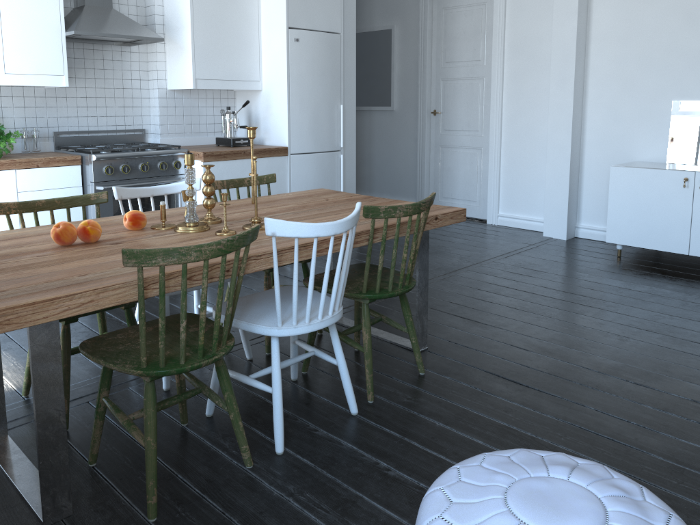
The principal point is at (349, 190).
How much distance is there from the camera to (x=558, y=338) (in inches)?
124

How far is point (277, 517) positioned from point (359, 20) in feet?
20.2

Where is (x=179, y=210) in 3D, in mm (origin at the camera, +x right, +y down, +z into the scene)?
(-804, 92, 2838)

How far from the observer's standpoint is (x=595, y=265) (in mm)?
4576

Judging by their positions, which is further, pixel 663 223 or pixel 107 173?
pixel 663 223

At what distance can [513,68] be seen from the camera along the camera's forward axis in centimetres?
584

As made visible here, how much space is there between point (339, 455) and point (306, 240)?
754mm

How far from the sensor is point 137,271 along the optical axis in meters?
1.79

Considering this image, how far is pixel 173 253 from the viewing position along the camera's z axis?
5.49ft

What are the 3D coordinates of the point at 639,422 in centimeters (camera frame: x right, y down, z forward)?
(111, 89, 231)

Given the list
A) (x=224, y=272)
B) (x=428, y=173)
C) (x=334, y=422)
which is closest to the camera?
(x=224, y=272)

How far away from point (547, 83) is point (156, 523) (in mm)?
4951

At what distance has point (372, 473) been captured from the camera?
1989 mm

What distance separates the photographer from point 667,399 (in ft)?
8.16

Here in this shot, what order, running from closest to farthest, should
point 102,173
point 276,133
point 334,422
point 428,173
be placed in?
1. point 334,422
2. point 102,173
3. point 276,133
4. point 428,173

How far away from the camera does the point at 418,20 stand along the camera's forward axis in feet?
21.6

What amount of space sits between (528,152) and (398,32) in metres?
2.07

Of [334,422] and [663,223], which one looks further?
[663,223]

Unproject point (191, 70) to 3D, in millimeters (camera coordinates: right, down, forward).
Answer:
(-1191, -905, 4513)

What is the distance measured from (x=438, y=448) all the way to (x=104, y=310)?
1.35 meters

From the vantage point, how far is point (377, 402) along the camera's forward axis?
246 cm

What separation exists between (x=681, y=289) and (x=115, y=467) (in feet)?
11.7

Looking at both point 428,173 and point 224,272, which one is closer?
point 224,272
